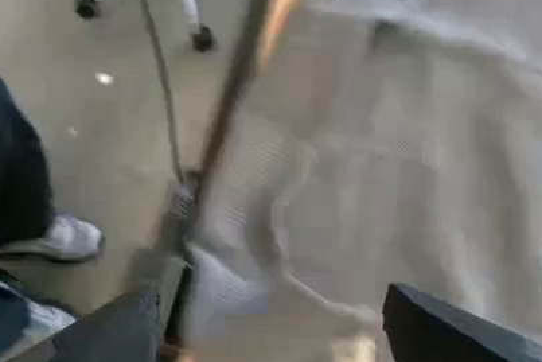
- fingers to the towel at (488, 167) forward along the gripper's axis: 0.160 metres
- gripper centering move for the towel at (488, 167): 0.135 metres to the right, 0.002 metres up
